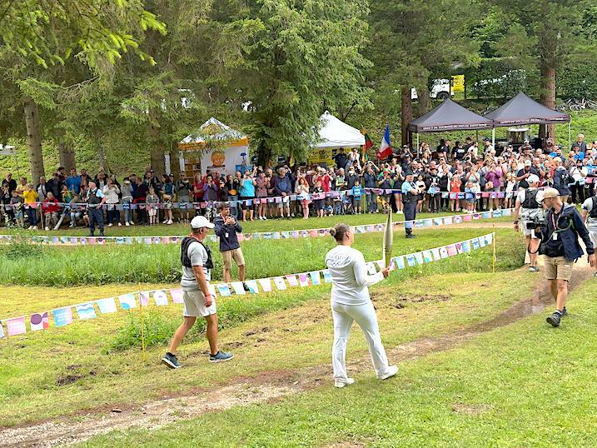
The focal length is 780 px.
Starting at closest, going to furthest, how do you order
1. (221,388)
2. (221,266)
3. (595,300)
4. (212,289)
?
(221,388)
(212,289)
(595,300)
(221,266)

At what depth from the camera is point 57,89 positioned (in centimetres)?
2140

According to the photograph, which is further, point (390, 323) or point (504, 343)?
point (390, 323)

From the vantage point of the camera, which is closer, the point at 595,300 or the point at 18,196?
the point at 595,300

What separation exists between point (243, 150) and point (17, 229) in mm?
8563

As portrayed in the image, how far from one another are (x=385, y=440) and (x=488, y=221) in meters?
16.4

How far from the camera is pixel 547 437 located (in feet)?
22.9

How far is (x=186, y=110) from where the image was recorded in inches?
901

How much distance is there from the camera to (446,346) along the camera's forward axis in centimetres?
1024

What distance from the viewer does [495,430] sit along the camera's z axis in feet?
23.6

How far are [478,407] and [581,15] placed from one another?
33176 millimetres

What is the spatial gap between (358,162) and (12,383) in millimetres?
19613

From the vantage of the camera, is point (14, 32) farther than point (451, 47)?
No

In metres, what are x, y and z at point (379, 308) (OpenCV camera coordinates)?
(1.36, 1.42, 13.24)

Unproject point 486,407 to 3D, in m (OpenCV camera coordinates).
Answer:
(1.86, 1.81, 7.80)

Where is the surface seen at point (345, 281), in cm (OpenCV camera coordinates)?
(50, 62, 838)

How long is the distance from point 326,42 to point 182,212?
726cm

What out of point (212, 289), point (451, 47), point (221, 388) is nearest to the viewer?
point (221, 388)

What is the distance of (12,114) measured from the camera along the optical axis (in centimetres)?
2611

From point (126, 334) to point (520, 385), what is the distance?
6.09 metres

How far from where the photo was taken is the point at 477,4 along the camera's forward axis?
3726 centimetres

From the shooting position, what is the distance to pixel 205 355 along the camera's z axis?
10.7 m

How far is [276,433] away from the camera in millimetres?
7267
